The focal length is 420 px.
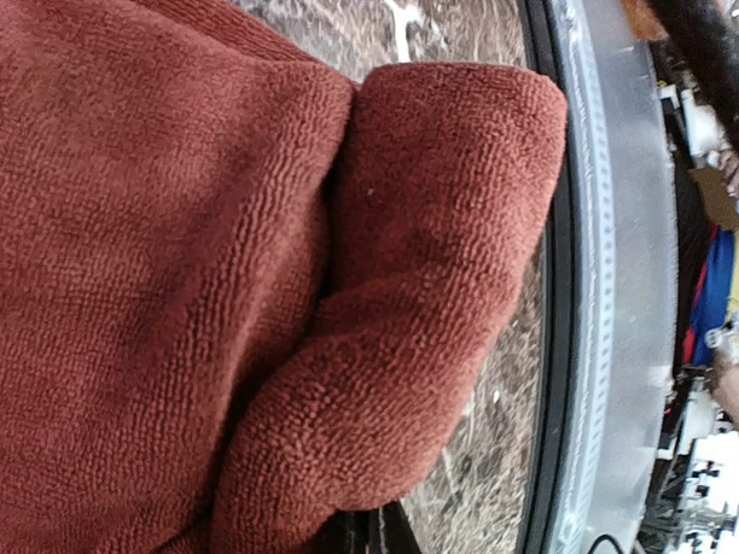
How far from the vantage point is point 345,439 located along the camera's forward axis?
6.5cm

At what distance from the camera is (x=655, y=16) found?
40.8 centimetres

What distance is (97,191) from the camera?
6.1cm

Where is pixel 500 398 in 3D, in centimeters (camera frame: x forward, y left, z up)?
(17.4, -5.9, -5.4)

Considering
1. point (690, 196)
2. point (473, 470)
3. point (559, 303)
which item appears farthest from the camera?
point (690, 196)

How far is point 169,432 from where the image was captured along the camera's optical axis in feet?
0.20

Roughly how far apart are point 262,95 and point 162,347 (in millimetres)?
53

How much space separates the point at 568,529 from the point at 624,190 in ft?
0.92

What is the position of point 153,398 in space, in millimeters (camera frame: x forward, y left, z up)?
(60, 36, -20)

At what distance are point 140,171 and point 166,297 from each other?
0.078 ft

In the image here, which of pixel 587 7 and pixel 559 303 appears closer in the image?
pixel 559 303

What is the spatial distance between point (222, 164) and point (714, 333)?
1034 mm

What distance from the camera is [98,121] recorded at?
61 millimetres

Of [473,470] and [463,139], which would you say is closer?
[463,139]

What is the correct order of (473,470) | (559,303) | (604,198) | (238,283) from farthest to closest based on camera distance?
(604,198) → (559,303) → (473,470) → (238,283)

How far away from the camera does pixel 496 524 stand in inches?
7.21

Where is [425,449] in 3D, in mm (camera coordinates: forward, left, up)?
(71, -10, -32)

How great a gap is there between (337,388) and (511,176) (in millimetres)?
49

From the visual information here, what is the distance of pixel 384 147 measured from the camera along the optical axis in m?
0.08

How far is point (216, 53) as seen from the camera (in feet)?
0.25

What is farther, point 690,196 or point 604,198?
point 690,196

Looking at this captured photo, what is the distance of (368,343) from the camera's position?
0.07 metres

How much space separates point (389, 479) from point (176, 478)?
0.125ft
